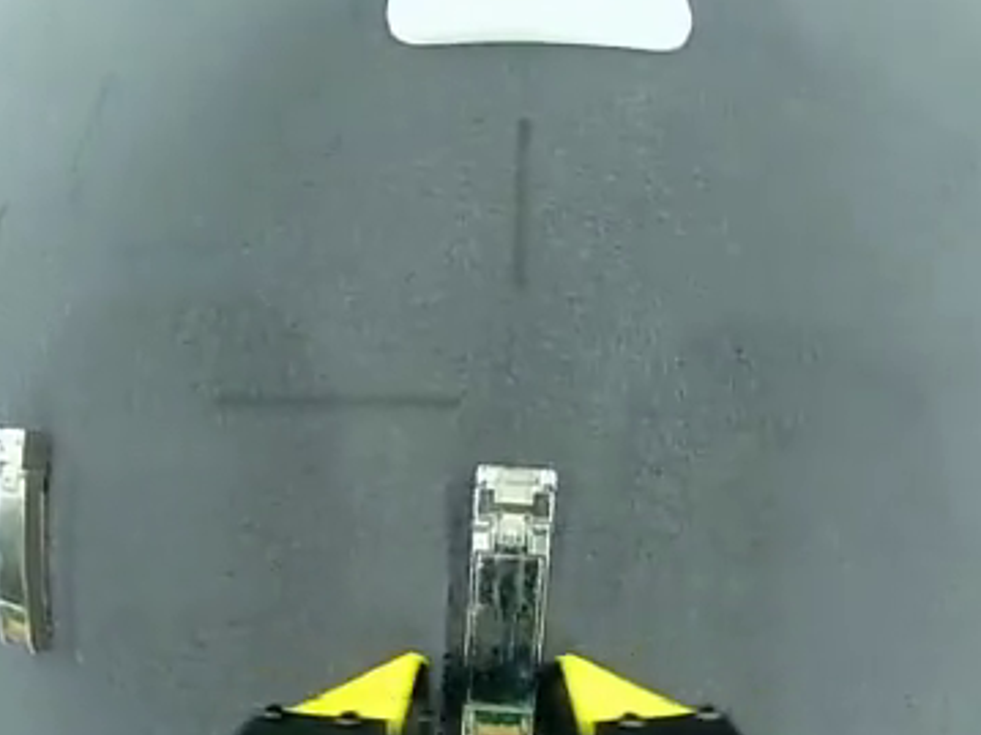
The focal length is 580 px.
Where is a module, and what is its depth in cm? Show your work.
Pixel: (504, 561)
Opposite edges: (464, 608), (546, 615)
Apparent size = sqrt((546 - 464)^2 + (615 - 608)^2) = 82 px
Real size: about 1.6 cm
Distance from the camera = focal length * real size / apparent size = 580 * 1.6 / 82 = 11.3 cm
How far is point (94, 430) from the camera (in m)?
0.115
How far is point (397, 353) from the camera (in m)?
0.116
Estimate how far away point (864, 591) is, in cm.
11.0
